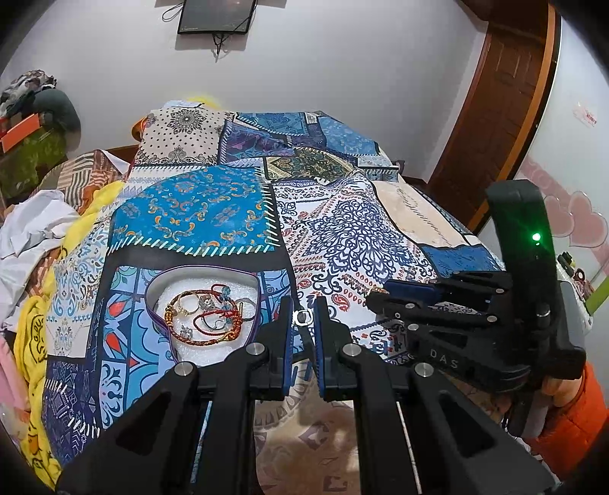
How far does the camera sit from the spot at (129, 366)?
13.2 cm
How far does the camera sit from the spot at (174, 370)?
6.2 cm
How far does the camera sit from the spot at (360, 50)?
110.6 cm
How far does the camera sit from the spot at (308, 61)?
111.5 cm
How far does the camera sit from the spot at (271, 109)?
129.8 cm
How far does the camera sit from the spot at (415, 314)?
14.2 cm
